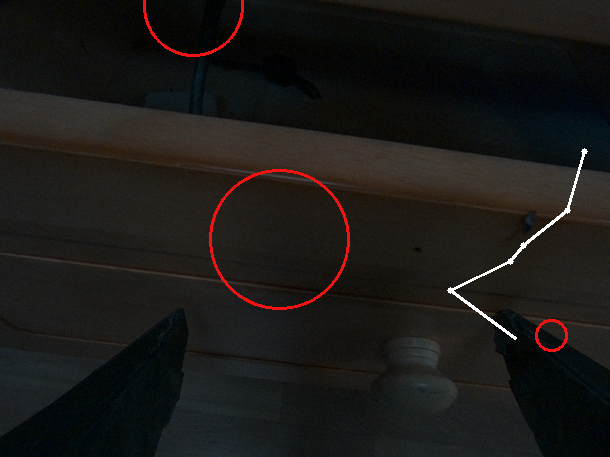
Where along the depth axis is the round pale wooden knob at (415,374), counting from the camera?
9.8cm
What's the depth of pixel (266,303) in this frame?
10.1cm
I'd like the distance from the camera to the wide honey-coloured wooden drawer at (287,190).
6.6cm
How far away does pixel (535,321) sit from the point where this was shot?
9.9cm
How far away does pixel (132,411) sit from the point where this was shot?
7.4cm
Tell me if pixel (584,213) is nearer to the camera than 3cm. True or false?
False
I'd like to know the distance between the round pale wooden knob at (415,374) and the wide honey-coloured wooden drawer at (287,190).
6.2cm
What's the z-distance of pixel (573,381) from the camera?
7.4cm
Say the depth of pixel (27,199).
7.7cm
